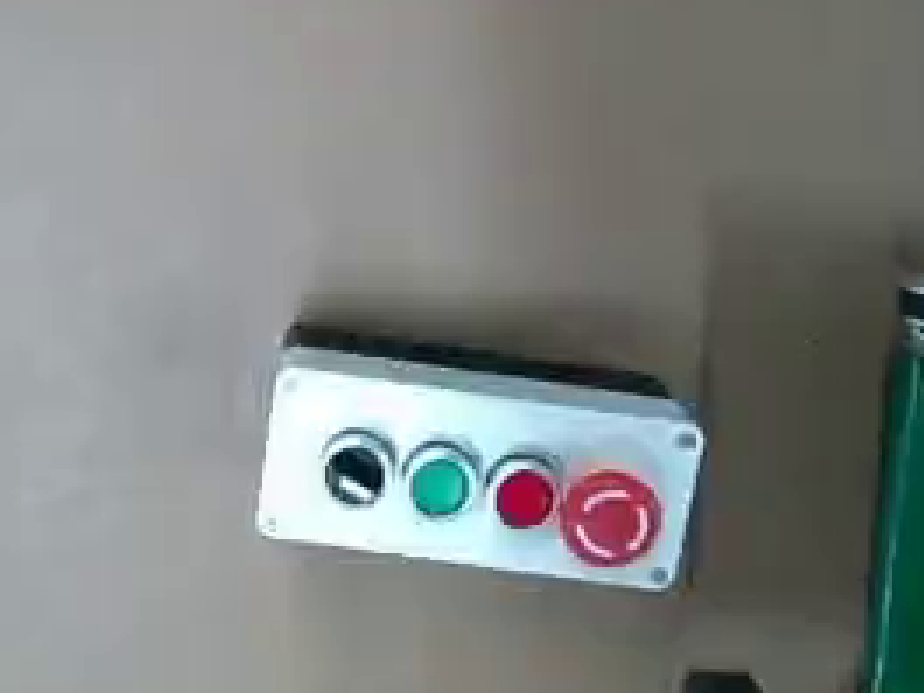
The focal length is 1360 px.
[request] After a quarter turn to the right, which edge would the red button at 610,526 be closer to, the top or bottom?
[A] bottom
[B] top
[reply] A
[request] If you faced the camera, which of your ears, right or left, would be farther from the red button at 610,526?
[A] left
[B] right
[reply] B
